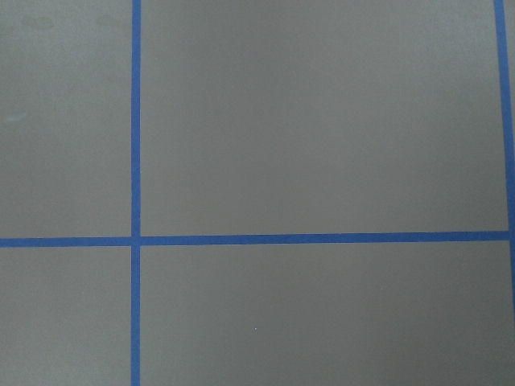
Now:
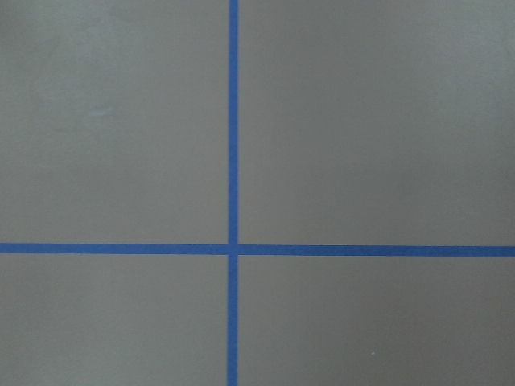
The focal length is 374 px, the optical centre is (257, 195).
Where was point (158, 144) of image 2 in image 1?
[69, 146]
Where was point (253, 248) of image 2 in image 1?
[154, 239]
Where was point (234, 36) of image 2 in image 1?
[136, 43]
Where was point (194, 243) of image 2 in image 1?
[101, 235]
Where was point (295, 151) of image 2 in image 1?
[191, 151]
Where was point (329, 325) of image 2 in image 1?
[219, 306]
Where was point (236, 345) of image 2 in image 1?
[139, 324]
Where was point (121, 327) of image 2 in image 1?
[40, 310]
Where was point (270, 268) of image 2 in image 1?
[169, 257]
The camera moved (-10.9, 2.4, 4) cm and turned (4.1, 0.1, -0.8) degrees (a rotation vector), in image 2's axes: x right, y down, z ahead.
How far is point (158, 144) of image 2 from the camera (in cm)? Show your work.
In image 1: (69, 146)
Lens distortion: small
Without the rotation = (69, 146) rotated by (-4.1, -0.1, 0.8) degrees = (70, 170)
Shift in x = 70 − 158 = -88 px
Pixels from centre = 70 − 257 = -187 px
Depth = (focal length × move right − pixels from centre × move ahead) / shift = (374 × (-10.9) − (-187) × 4) / (-88) = (-4076.6 − (-748)) / (-88) = -3328.6 / (-88) = 37.8 cm
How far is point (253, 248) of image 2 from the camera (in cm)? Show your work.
In image 1: (154, 239)
Lens distortion: small
Without the rotation = (154, 239) rotated by (-4.1, -0.1, 0.8) degrees = (151, 265)
Shift in x = 151 − 253 = -102 px
Pixels from centre = 151 − 257 = -106 px
Depth = (focal length × move right − pixels from centre × move ahead) / shift = (374 × (-10.9) − (-106) × 4) / (-102) = (-4076.6 − (-424)) / (-102) = -3652.6 / (-102) = 35.8 cm
